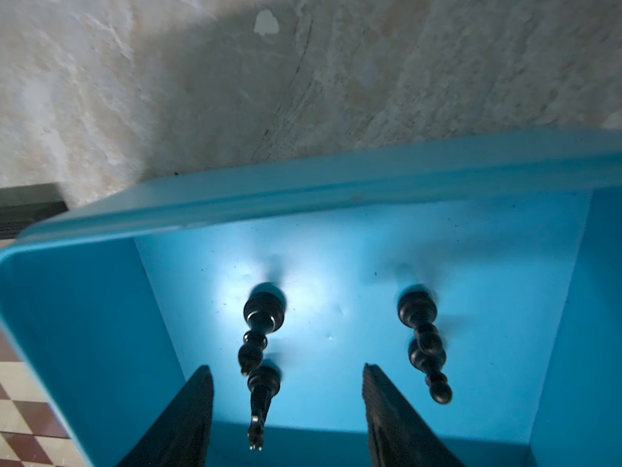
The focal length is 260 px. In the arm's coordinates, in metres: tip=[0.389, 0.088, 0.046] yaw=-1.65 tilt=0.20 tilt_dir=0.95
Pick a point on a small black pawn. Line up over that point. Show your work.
Small black pawn: pixel (430, 364)
Spot straight below the gripper: (295, 312)
Error right in the picture ≈ 0.059 m
Error up in the picture ≈ -0.010 m
Picture right, in the arm's axes = (cos(yaw), sin(yaw)) = (cos(-1.65), sin(-1.65)) = (-0.079, -0.997)
Picture up, in the arm's axes = (-sin(yaw), cos(yaw)) = (0.997, -0.079)
Move = error right × picture right + error up × picture up = 0.059 × (-0.079, -0.997) + (-0.010) × (0.997, -0.079) = (-0.015, -0.058) m
Goal = tip + move = (0.389, 0.088) + (-0.015, -0.058) = (0.374, 0.030) m
Distance to move = √((-0.015)² + (-0.058)²) = 0.060 m
Already lined up (within 0.02 m)? 0.060 ≥ 0.02, so no
